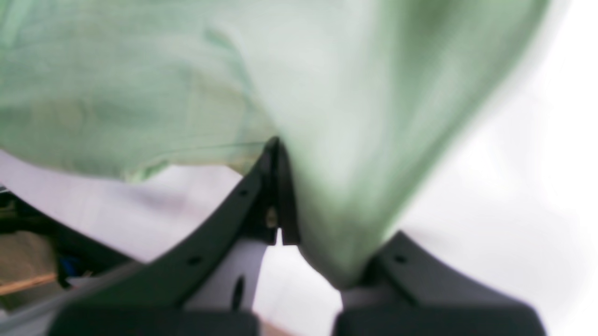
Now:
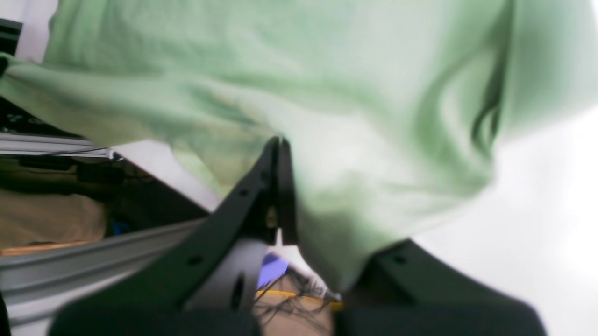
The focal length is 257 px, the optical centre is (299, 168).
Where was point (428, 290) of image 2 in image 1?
on the gripper
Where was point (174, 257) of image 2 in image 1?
on the gripper
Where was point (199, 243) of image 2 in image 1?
on the gripper
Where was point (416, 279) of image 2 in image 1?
on the gripper
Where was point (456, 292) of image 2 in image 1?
on the gripper
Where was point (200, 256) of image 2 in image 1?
on the gripper
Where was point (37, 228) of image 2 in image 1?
out of view
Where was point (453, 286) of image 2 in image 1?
on the gripper
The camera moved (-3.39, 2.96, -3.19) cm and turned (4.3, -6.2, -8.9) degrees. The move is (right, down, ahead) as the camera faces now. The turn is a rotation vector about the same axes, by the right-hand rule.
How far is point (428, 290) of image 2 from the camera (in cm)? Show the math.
In image 1: it moves with the camera, so can't triangulate
Depth by eye ≈ 5.0 cm
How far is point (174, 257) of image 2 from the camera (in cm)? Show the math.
In image 1: it moves with the camera, so can't triangulate
Depth by eye ≈ 5.9 cm
